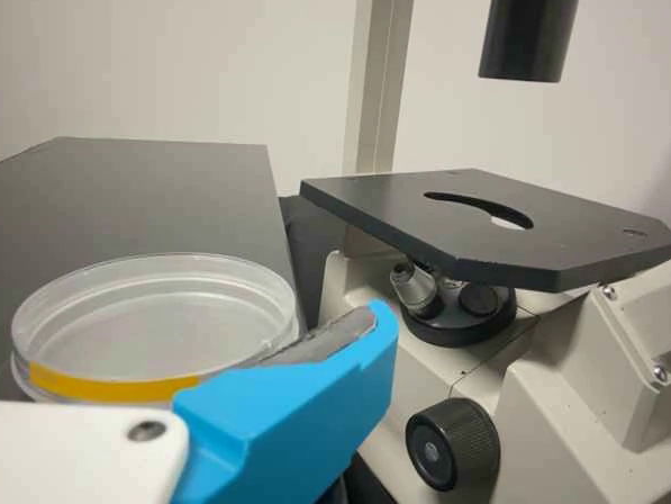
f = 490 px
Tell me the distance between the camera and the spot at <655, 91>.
45.6 cm.
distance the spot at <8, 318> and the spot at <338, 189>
20.0 cm.
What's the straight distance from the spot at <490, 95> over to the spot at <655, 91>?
20.9 cm.
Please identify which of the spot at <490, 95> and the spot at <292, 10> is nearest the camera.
The spot at <490, 95>.
